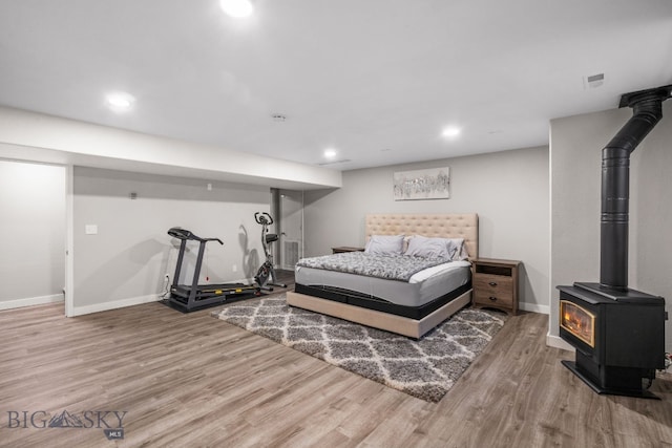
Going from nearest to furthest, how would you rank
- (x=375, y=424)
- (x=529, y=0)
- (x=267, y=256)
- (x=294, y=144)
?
1. (x=529, y=0)
2. (x=375, y=424)
3. (x=294, y=144)
4. (x=267, y=256)

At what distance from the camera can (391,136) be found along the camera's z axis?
4.09 metres

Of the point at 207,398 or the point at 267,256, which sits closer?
the point at 207,398

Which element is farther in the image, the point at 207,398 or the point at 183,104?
the point at 183,104

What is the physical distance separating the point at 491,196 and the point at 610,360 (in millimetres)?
2990

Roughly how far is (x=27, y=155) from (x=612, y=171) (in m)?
6.03

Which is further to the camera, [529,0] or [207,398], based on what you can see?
[207,398]

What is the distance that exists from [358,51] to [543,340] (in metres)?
3.50

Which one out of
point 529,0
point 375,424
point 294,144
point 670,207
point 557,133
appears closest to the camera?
point 529,0

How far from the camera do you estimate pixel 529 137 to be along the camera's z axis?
4078 millimetres

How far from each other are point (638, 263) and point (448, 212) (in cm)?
273

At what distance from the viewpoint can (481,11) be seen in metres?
1.61

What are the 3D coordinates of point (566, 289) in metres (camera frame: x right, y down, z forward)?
(2.11, 0.60, 2.84)

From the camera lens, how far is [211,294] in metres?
4.90

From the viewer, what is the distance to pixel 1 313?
4.38m

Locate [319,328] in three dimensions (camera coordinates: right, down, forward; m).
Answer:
(-0.20, 1.27, 3.74)

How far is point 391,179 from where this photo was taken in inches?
241

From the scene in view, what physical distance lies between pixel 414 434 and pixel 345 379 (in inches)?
31.5

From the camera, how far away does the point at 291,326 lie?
3805 millimetres

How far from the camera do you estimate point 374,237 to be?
585cm

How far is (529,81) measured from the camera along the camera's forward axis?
8.04 ft

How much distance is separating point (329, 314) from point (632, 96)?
12.5ft

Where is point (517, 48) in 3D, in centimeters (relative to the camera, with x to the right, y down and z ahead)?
(115, -112, 198)
